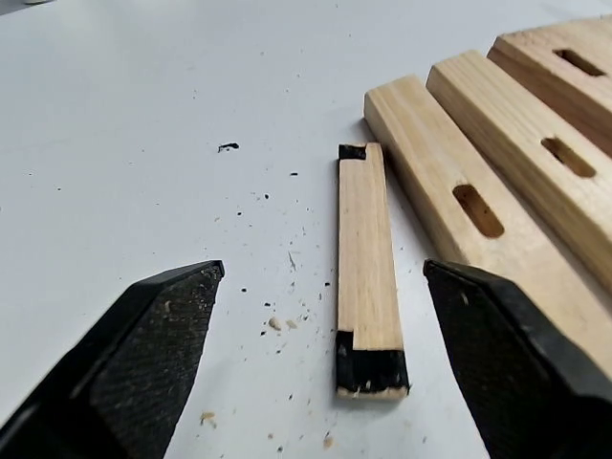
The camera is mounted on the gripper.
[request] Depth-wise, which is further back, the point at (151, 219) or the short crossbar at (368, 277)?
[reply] the point at (151, 219)
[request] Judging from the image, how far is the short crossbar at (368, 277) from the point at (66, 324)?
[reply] 13 cm
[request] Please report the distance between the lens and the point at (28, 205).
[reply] 17 cm
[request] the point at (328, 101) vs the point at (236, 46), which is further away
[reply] the point at (236, 46)
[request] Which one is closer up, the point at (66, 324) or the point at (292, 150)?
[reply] the point at (66, 324)
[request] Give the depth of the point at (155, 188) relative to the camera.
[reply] 17 cm
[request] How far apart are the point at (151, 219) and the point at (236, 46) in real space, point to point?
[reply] 19 cm
